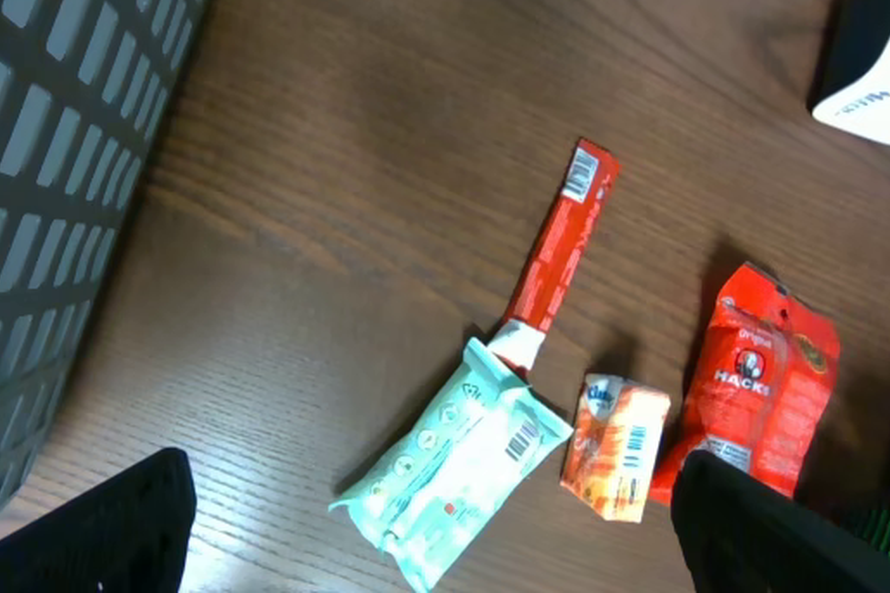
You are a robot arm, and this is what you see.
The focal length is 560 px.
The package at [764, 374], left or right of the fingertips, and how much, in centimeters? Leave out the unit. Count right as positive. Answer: +20.0
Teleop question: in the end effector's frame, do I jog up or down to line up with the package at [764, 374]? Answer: down
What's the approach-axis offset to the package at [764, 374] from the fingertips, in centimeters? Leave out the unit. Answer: 20.4
